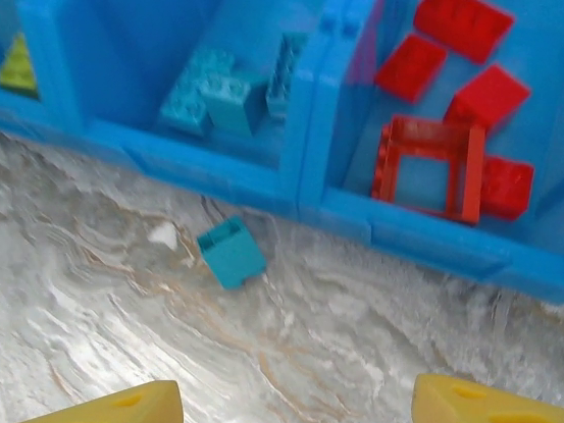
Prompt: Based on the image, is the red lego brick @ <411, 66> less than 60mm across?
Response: yes

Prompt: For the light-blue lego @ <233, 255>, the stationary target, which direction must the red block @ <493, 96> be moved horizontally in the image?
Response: left

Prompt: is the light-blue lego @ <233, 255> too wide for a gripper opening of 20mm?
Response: yes

